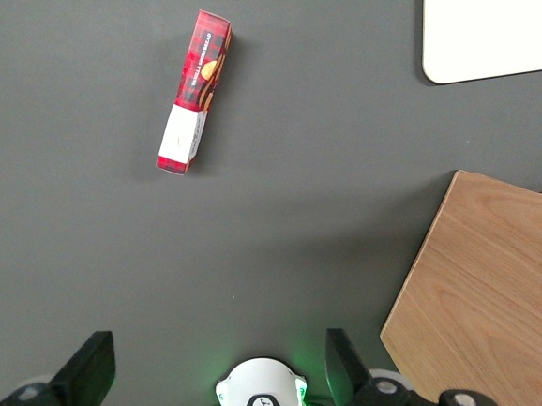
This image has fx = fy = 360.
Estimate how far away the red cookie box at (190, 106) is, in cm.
46.7
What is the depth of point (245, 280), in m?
0.677
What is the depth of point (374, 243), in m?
0.655
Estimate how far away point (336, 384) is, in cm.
13.3
